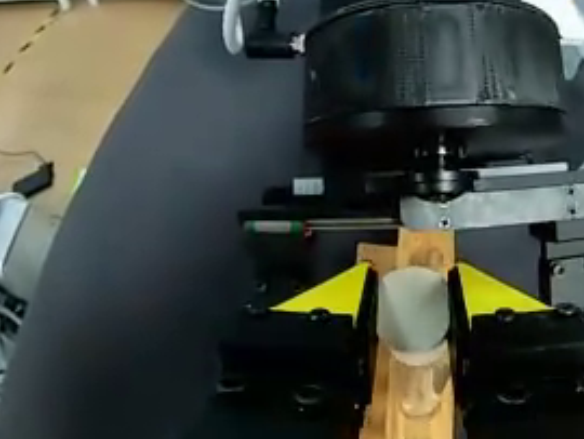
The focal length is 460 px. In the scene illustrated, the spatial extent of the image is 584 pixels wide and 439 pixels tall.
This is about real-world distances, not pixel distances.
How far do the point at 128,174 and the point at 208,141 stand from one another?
0.307 ft

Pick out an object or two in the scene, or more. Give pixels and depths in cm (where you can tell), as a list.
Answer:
- tube (409, 396): 23.0 cm
- stopper (409, 306)

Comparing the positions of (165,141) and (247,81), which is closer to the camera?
(165,141)

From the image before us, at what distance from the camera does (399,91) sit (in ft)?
0.28

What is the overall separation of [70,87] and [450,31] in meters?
2.08

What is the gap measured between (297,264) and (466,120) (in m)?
0.10

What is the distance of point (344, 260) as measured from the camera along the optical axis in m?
0.38

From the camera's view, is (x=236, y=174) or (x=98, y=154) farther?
(x=98, y=154)

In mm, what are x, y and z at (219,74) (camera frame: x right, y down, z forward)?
(-91, -167, 525)

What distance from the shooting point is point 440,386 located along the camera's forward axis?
0.23 meters

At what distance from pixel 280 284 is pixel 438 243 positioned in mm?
142

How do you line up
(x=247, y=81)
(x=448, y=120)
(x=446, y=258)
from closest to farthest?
(x=448, y=120)
(x=446, y=258)
(x=247, y=81)

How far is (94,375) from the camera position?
1.141 feet

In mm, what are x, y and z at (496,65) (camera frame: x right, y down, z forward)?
(40, -30, 80)

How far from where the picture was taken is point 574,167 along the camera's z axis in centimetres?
38.0

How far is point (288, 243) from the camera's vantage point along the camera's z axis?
0.17m

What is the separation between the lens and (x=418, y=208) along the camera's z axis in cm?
14.2

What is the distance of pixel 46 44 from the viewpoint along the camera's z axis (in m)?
2.06
